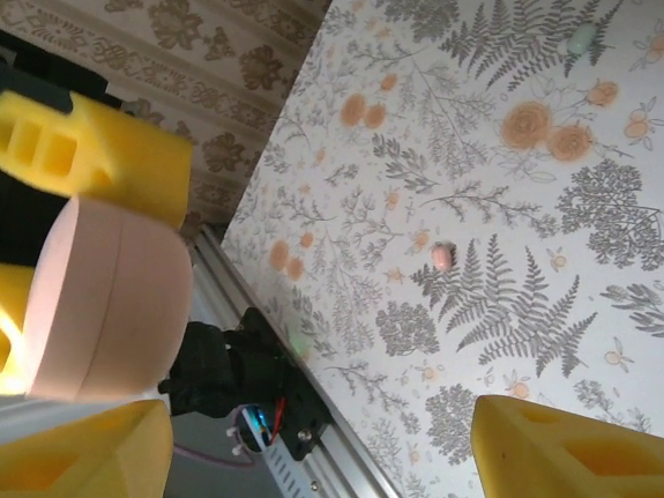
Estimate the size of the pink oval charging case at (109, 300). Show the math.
Physical size ≈ 3.9 cm
Edge pixels: (85, 401), (132, 211)
Size in pixels = √((132 - 85)² + (401 - 211)²) = 196 px
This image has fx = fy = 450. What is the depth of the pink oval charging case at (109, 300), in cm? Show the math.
Depth = focal length × physical size / size in pixels = 450 × 3.9 / 196 = 9.0 cm
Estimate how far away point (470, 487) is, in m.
0.35
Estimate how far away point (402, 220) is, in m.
0.45
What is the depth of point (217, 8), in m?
0.61
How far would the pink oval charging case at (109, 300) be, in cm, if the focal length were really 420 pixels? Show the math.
Depth = focal length × physical size / size in pixels = 420 × 3.9 / 196 = 8.4 cm
